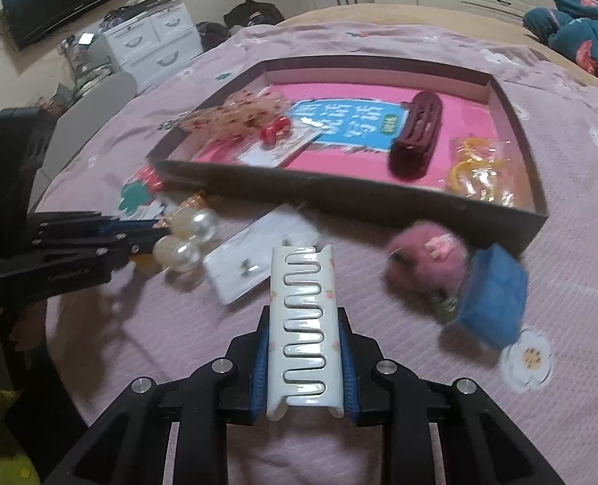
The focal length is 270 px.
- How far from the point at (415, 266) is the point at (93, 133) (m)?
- 1.300 meters.
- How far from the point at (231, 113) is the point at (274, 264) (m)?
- 0.186 meters.
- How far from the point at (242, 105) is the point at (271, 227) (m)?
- 0.150 meters.
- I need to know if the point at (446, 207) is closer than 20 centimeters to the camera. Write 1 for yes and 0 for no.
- 1
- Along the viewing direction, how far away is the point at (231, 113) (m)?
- 0.233 meters.
